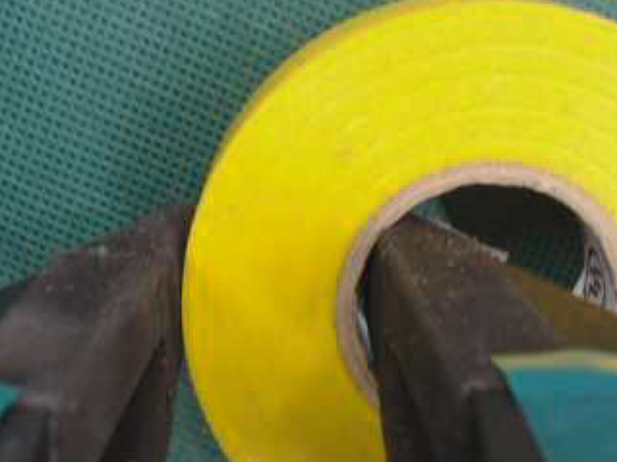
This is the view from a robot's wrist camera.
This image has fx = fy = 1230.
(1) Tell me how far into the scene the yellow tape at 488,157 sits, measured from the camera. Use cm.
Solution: About 13 cm from the camera.
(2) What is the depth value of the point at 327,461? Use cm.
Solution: The depth is 14 cm.
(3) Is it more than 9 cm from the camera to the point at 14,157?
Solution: yep
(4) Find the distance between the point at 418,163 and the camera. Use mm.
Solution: Depth: 132 mm.
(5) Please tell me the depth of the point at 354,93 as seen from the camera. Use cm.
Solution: Roughly 13 cm from the viewpoint.
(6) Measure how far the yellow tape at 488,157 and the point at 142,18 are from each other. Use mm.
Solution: It comes to 53 mm.
